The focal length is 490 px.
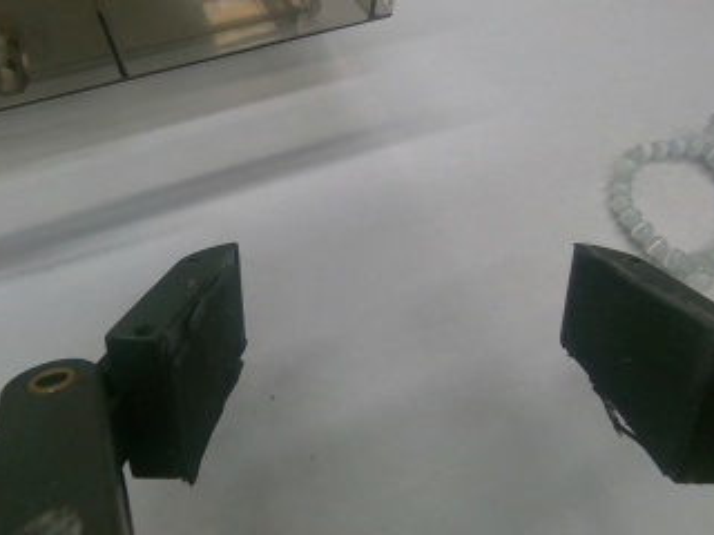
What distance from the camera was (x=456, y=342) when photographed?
12.1cm

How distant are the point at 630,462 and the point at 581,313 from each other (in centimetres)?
4.2

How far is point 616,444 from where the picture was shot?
0.11 m

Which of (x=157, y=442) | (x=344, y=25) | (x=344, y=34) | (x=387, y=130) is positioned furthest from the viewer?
(x=344, y=34)

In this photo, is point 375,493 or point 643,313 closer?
point 643,313

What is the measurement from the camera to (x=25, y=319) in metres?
0.12

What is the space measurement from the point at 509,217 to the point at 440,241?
2.3 cm

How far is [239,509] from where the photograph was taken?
0.324 ft

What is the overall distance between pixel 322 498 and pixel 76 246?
0.10 meters

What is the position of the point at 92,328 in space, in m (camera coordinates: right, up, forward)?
(-0.066, -0.015, 0.121)

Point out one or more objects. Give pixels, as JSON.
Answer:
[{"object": "bracelet", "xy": [681, 195]}]

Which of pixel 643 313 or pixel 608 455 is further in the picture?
pixel 608 455

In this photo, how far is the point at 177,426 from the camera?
6.6 centimetres

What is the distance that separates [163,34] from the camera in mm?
120

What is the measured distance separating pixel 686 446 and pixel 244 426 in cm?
8.3

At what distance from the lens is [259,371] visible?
0.379ft

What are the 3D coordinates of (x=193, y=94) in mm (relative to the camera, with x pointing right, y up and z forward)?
(-60, 63, 175)

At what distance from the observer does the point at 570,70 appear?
0.19 m
